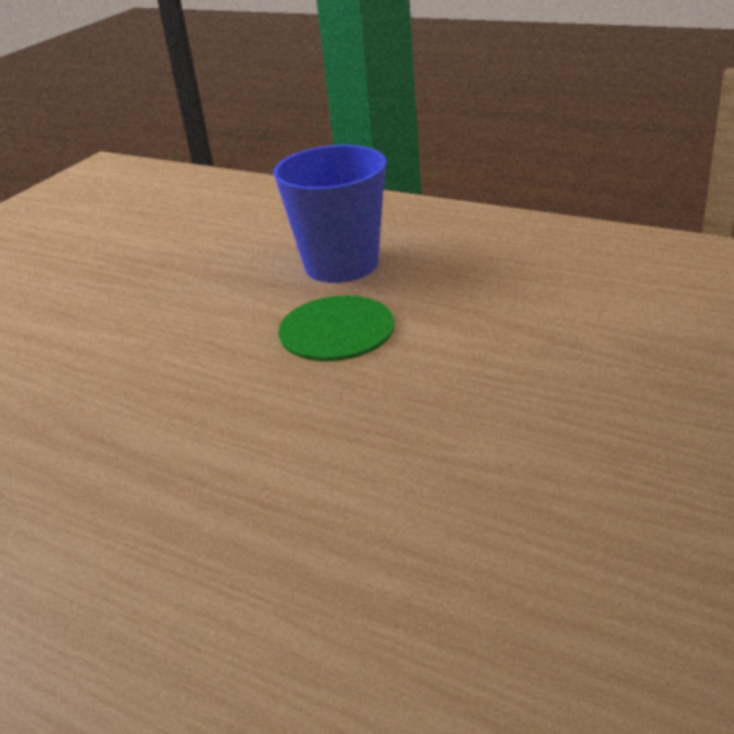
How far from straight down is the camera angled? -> 56°
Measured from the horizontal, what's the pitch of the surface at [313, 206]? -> 81°
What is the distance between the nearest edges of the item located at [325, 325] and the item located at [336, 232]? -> 3 cm
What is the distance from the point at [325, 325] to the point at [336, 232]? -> 8 cm
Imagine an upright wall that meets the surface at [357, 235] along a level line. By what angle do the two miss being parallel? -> 9°
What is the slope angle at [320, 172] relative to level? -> 81°
